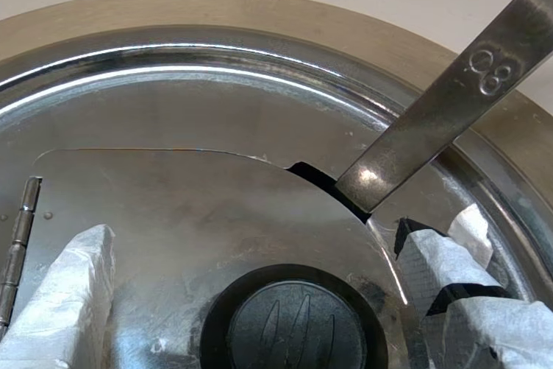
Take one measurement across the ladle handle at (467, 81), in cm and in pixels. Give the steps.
True span ~ 1.5 cm
Edges: (452, 63), (491, 108)
Span in pixels = sqrt((491 - 452)**2 + (108 - 63)**2) = 60 px
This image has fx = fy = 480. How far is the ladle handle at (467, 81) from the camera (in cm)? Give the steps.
Distance from the camera = focal length * true span / span in pixels = 480 * 1.5 / 60 = 12.0 cm
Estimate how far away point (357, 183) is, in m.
0.130
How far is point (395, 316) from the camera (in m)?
0.101
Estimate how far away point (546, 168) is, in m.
0.147
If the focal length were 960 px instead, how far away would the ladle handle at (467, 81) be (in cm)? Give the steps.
Distance from the camera = focal length * true span / span in pixels = 960 * 1.5 / 60 = 24.0 cm
